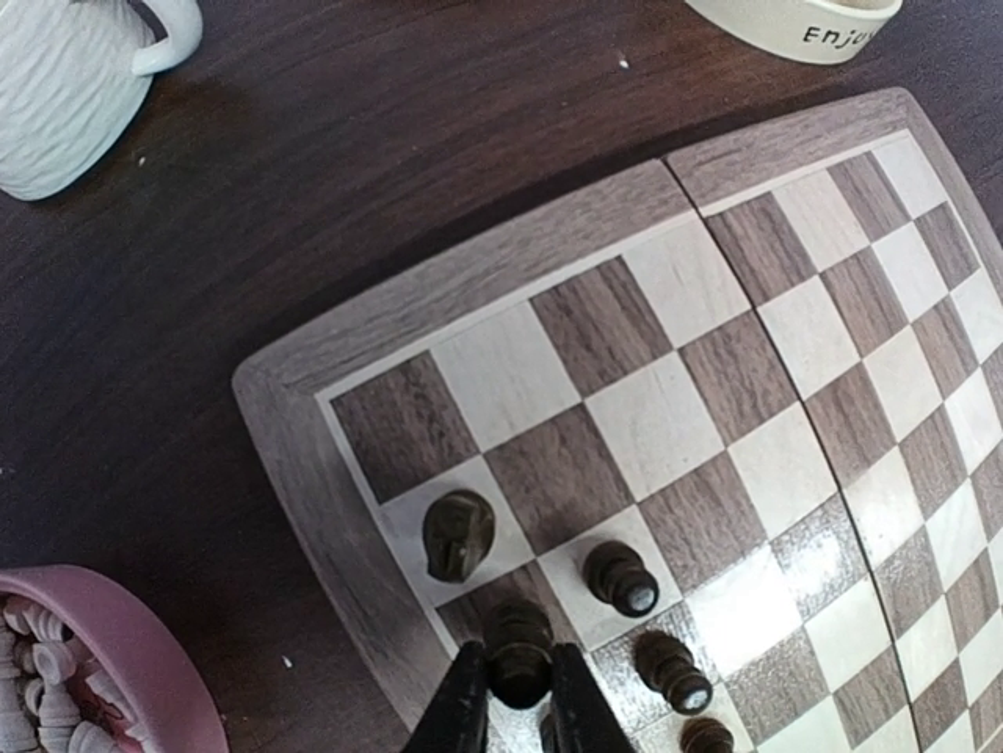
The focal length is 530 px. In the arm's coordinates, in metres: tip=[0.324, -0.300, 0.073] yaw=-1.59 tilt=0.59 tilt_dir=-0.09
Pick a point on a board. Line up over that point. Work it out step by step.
Board: at (627, 361)
Going straight down, the gripper lands at: (521, 665)
Offset right in the image: about 0.030 m
Offset up in the image: about 0.068 m
Image right, in the arm's axes = (cos(yaw), sin(yaw)) = (cos(-1.59), sin(-1.59)) = (-0.019, -1.000)
Image up, in the arm's axes = (-sin(yaw), cos(yaw)) = (1.000, -0.019)
Move = offset right * image right + offset up * image up = 0.030 * (-0.019, -1.000) + 0.068 * (1.000, -0.019) = (0.067, -0.031) m
Goal = tip + move = (0.324, -0.300) + (0.067, -0.031) = (0.391, -0.331) m
Length of the move = sqrt(0.067^2 + (-0.031)^2) = 0.074 m
Already lined up (within 0.02 m)? 0.074 >= 0.02, so no
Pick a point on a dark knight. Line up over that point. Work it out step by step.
Dark knight: at (456, 535)
Going straight down, the gripper lands at: (521, 665)
Offset right in the image: about -0.012 m
Offset up in the image: about 0.026 m
Image right, in the arm's axes = (cos(yaw), sin(yaw)) = (cos(-1.59), sin(-1.59)) = (-0.019, -1.000)
Image up, in the arm's axes = (-sin(yaw), cos(yaw)) = (1.000, -0.019)
Move = offset right * image right + offset up * image up = -0.012 * (-0.019, -1.000) + 0.026 * (1.000, -0.019) = (0.026, 0.012) m
Goal = tip + move = (0.324, -0.300) + (0.026, 0.012) = (0.350, -0.288) m
Length of the move = sqrt(0.026^2 + 0.012^2) = 0.029 m
Already lined up (within 0.02 m)? 0.029 >= 0.02, so no
